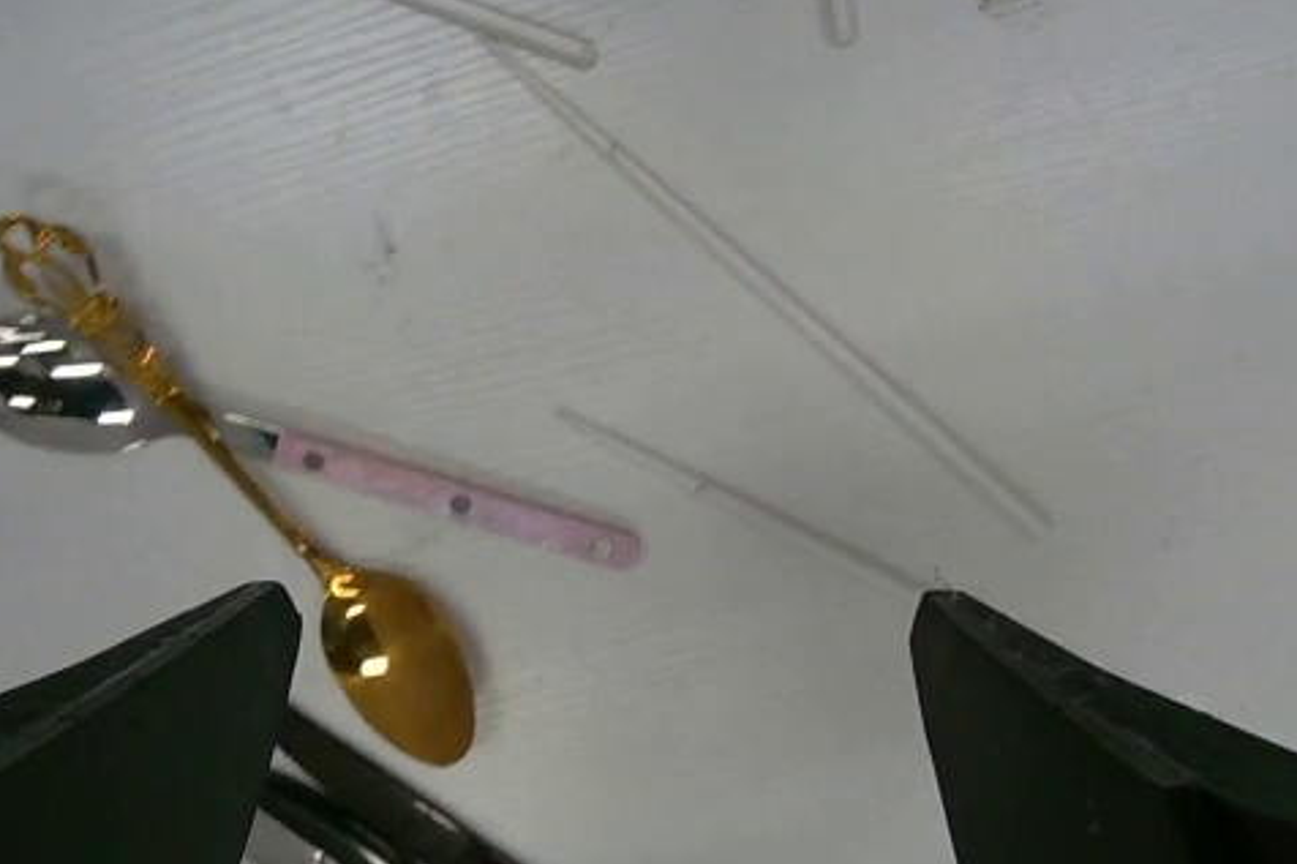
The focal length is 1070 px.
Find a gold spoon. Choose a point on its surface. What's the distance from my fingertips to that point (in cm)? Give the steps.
Where the fingertips would meet: at (601, 609), depth ≈ 14.9 cm
Gold spoon: at (393, 650), depth ≈ 32.4 cm
Forward = object depth − fingertip depth = 32.4 − 14.9 = 17.5 cm
Right of the fingertips ≈ -7.0 cm
Down from the fingertips ≈ 3.2 cm
Distance = √(forward² + right² + down²) = √(17.5² + (-7.0)² + 3.2²) = 19.1 cm
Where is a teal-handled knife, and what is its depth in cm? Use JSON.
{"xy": [279, 851], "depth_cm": 36.1}
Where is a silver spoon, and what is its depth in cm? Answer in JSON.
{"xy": [17, 369], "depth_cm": 29.8}
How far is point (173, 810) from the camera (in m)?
0.113
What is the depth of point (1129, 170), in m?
0.314
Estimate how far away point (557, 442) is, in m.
0.331
